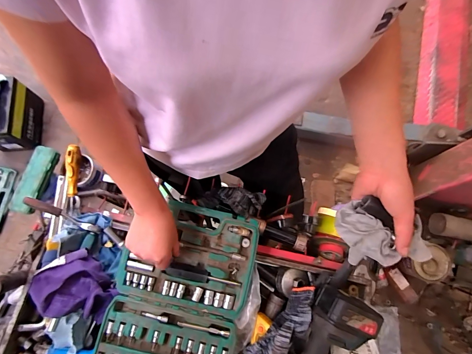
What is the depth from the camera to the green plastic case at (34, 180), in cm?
116.5
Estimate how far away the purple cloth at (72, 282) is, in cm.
55.0
